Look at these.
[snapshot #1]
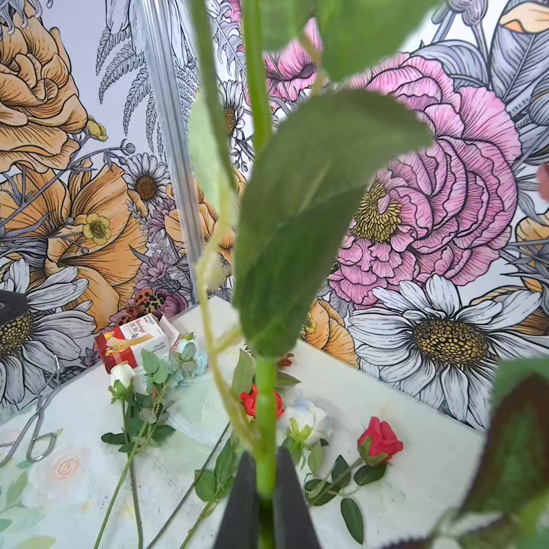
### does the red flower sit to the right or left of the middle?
Right.

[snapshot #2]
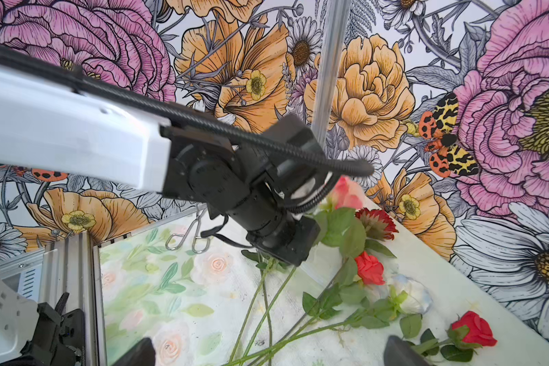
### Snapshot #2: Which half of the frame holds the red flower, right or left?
Right.

